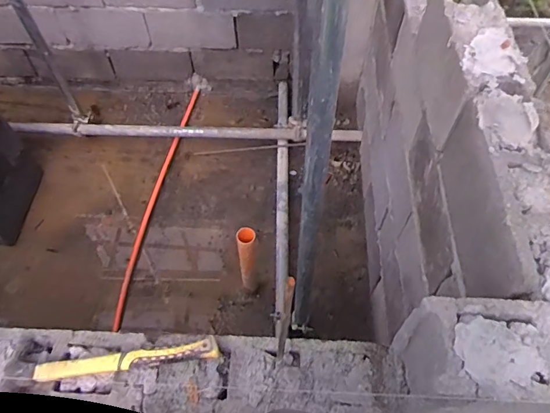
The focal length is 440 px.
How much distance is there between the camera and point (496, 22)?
0.896 m

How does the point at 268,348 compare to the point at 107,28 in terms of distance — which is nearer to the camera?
the point at 268,348

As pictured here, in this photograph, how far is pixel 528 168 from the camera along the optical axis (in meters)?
0.691

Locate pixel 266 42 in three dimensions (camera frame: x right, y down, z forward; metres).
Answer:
(-0.038, -0.745, 2.011)

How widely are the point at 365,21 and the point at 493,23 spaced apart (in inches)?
37.78

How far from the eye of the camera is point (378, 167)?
5.160 feet

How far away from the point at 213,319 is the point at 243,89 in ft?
3.856

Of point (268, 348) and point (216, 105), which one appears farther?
point (216, 105)

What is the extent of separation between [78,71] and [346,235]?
1423 mm

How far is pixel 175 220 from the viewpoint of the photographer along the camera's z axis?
71.97 inches

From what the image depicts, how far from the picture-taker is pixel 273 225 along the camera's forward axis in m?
1.807

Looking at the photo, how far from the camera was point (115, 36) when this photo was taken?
2.027 m

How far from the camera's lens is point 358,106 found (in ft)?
6.675

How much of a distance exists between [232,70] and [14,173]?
1.054m

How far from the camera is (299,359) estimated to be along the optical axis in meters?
0.725

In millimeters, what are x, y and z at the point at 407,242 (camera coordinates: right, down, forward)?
(353, 97, 1183)

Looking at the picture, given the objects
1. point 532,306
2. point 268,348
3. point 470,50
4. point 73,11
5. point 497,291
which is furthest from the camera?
point 73,11

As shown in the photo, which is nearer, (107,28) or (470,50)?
(470,50)

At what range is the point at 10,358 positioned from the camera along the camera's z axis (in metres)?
0.710

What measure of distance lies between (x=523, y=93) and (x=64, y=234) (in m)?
1.666

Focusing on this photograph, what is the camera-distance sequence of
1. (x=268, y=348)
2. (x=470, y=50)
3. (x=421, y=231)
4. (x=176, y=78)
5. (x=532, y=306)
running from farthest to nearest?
1. (x=176, y=78)
2. (x=421, y=231)
3. (x=470, y=50)
4. (x=268, y=348)
5. (x=532, y=306)

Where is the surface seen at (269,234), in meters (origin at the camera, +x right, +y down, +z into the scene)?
(-0.022, 0.112, 1.768)

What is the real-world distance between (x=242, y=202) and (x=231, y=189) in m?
0.086
